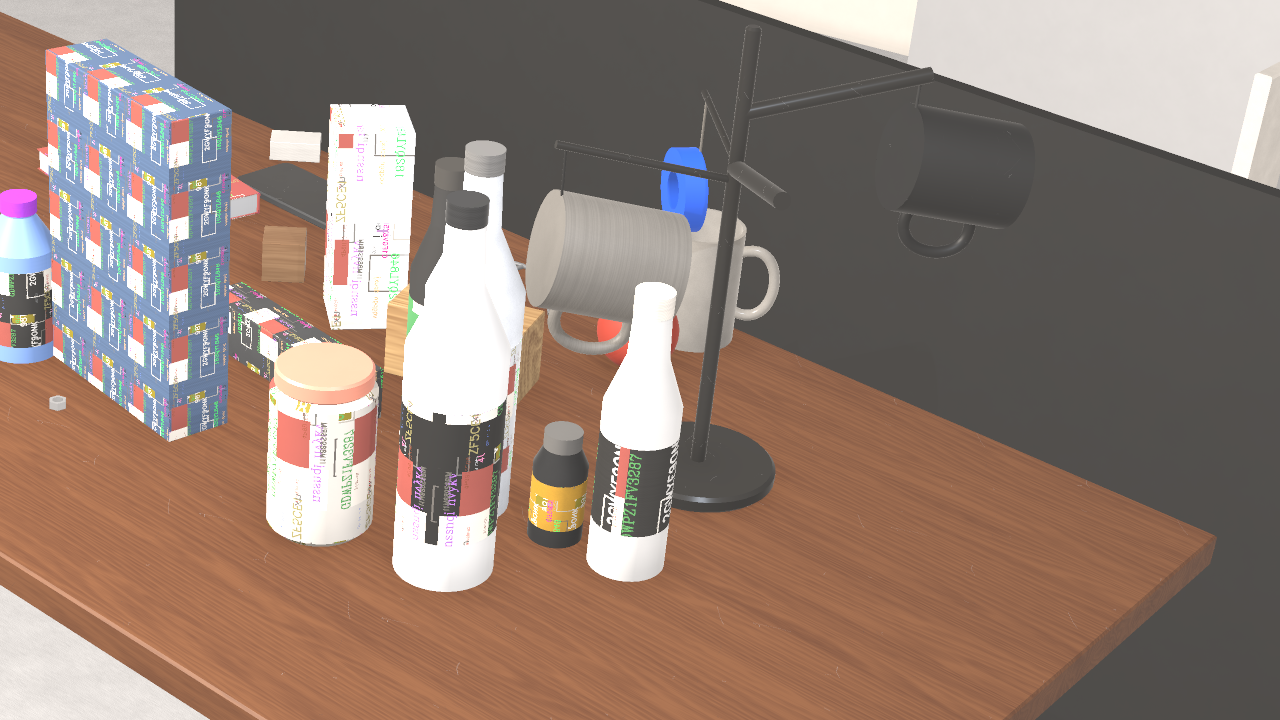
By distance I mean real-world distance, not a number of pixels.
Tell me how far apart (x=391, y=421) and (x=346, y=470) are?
21.3cm

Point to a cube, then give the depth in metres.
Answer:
(284, 254), 2.034 metres

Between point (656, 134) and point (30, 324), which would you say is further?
point (656, 134)

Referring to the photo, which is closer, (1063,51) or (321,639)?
(321,639)

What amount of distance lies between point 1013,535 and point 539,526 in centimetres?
39.1

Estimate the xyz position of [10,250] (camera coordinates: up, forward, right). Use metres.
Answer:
(0.091, 1.814, -0.523)

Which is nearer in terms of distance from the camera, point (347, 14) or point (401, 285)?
point (401, 285)

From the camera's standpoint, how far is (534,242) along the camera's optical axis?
1.706 meters

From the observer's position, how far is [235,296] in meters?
1.907

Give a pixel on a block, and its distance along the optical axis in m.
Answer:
(295, 146), 2.294 m

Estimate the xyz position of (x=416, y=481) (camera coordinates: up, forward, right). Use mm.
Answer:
(-88, 1583, -162)

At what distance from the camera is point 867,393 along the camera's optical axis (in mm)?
1967

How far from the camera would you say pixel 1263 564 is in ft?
7.148

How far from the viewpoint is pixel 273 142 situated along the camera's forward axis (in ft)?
7.514

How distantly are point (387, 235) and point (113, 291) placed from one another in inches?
10.60

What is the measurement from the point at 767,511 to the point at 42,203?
0.835 metres

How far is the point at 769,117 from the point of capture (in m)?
2.384

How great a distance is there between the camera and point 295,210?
2.177 metres

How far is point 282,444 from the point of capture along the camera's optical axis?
1618 millimetres
